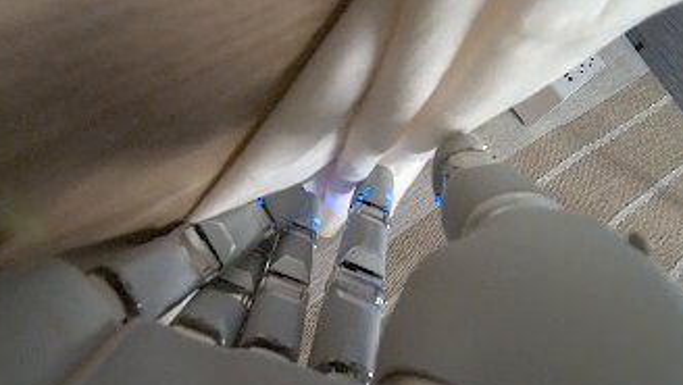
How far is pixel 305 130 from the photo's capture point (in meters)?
0.113

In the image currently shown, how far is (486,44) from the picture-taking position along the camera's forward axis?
0.355ft

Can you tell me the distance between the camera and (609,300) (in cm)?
5.5

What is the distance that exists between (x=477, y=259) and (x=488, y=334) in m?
0.010

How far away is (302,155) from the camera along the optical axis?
118 mm

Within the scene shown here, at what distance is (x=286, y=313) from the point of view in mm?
114

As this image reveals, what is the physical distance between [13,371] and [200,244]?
0.197 feet

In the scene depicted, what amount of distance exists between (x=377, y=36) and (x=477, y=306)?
6.9 cm

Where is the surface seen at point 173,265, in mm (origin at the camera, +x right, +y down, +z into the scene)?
(-40, 16, 107)

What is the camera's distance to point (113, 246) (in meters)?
0.108

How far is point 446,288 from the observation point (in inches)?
2.26

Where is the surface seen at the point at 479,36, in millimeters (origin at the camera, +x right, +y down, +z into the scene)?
(30, -31, 107)

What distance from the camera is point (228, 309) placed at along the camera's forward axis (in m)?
0.112

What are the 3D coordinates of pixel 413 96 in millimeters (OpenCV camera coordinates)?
(17, -21, 115)

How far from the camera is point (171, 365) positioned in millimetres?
65

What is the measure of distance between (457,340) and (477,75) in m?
0.076

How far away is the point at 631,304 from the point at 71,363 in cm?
7.3
